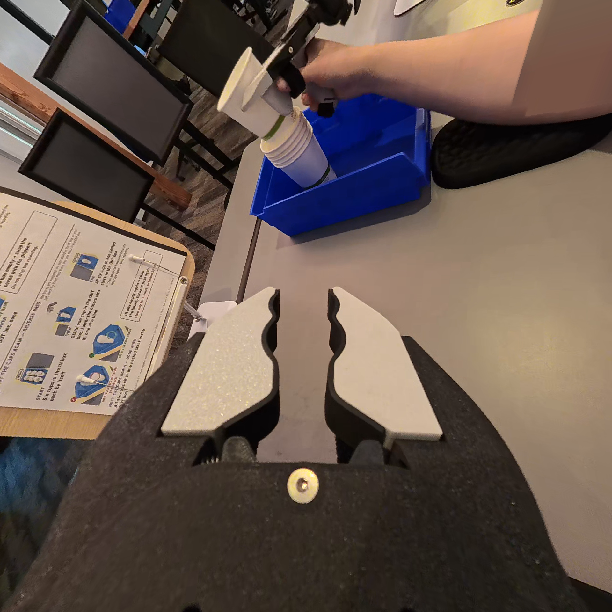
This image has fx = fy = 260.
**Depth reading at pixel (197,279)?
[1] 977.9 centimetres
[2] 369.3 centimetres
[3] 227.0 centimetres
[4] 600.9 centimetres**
3

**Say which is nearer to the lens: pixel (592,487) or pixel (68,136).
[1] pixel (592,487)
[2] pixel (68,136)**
1

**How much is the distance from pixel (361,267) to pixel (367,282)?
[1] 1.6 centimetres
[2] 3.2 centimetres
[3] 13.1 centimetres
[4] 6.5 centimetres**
2

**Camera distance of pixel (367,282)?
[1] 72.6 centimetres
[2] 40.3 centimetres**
2

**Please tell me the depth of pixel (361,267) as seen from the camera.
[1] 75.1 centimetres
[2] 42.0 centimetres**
2

